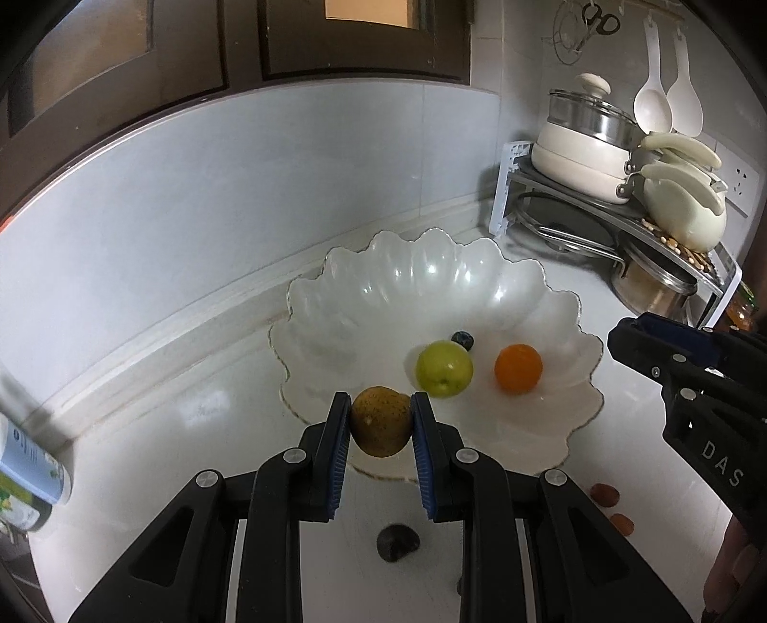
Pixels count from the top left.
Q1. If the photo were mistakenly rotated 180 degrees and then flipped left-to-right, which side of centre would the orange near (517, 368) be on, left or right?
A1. right

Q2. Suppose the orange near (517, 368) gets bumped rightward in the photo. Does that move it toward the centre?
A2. no

